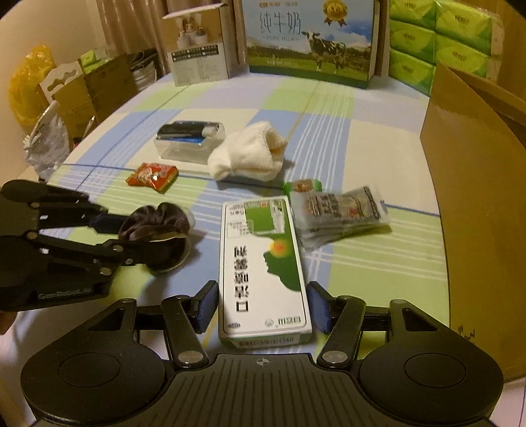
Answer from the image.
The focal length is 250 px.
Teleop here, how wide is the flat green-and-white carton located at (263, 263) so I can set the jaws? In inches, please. 1.9
